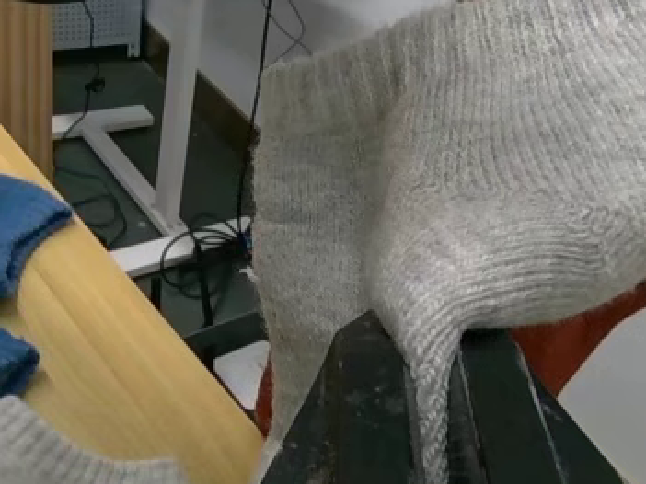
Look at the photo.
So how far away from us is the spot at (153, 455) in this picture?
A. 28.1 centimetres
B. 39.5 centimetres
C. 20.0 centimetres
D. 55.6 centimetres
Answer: A.
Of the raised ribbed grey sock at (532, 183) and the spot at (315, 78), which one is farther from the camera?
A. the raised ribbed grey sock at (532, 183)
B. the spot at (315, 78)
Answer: B.
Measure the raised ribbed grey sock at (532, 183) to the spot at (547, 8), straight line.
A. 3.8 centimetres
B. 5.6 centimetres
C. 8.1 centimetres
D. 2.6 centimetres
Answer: D.
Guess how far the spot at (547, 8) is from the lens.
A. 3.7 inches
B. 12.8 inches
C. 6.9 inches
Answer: A.
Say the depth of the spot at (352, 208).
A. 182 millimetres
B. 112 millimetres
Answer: B.
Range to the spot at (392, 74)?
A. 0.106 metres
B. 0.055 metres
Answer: A.
